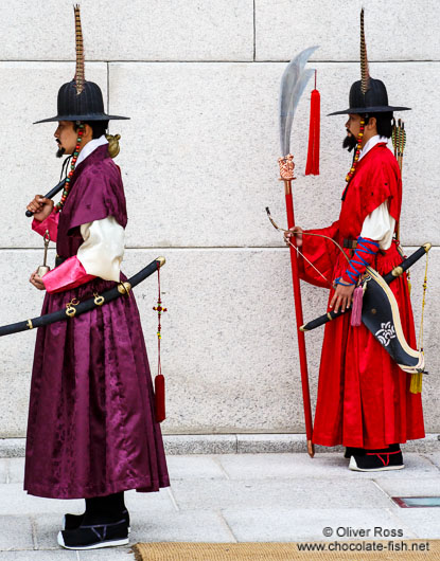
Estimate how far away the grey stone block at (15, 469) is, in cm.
1170.3
